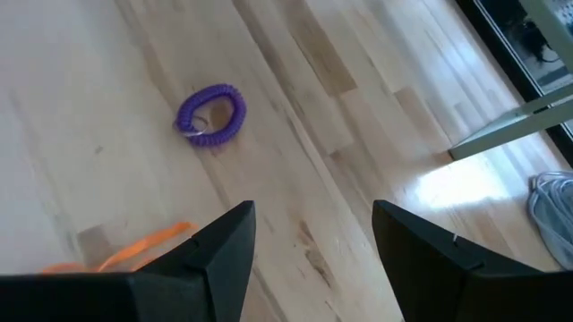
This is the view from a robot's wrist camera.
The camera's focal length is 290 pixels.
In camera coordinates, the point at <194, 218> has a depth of 7 inches.
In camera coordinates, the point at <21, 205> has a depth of 6 inches.
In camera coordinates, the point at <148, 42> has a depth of 9 inches.
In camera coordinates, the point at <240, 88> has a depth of 9 inches.
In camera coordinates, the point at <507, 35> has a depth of 18 inches.
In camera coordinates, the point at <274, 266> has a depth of 8 inches.
